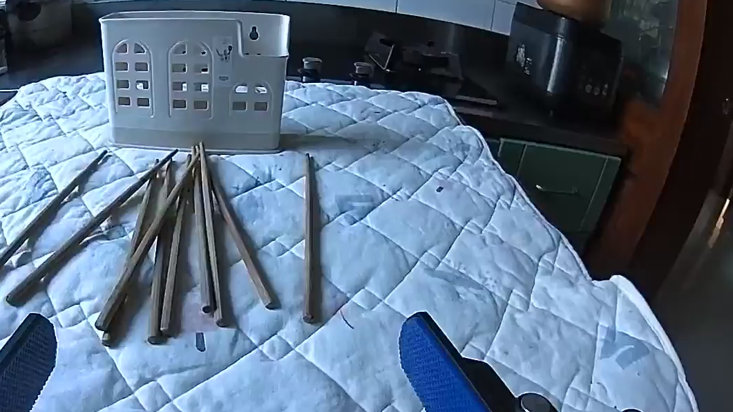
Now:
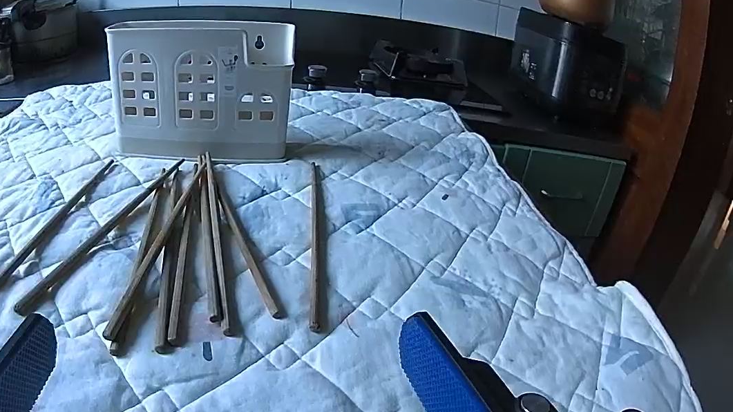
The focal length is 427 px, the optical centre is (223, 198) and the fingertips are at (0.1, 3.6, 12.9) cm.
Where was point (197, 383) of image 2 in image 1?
[190, 374]
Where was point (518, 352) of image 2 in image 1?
[513, 345]
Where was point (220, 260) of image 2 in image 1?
[213, 250]
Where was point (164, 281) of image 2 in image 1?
[157, 271]
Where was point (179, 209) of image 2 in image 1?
[172, 199]
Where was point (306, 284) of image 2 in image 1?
[300, 275]
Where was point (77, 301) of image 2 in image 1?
[69, 291]
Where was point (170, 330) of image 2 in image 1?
[163, 321]
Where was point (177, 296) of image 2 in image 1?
[170, 287]
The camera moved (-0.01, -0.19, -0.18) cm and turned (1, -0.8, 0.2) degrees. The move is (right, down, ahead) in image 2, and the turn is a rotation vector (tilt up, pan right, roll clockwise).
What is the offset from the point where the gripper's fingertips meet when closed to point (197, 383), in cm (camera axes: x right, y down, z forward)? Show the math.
Match in image 1: (190, 374)
Lens distortion: small
Corrected for the turn = (190, 374) rotated by (-1, 0.8, -0.2) degrees = (196, 383)
Parallax in x = 196 - 197 = -1 px, too small to triangulate
Depth: about 21.5 cm
Right of the camera: about -1.4 cm
Down from the camera: about 10.0 cm
From the fingertips = (right, down, depth) - fingertips = (-1.4, 10.0, 21.5) - (0.1, 3.6, 12.9) = (-1.5, 6.4, 8.6) cm
Between the fingers? no
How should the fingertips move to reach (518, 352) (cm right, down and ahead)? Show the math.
Match in image 1: (513, 345)
Lens distortion: too large to triangulate
Depth: about 21.4 cm
Right of the camera: about 19.1 cm
Down from the camera: about 10.0 cm
From the fingertips = (right, down, depth) - fingertips = (19.1, 10.0, 21.4) - (0.1, 3.6, 12.9) = (19.0, 6.4, 8.5) cm
Between the fingers? no
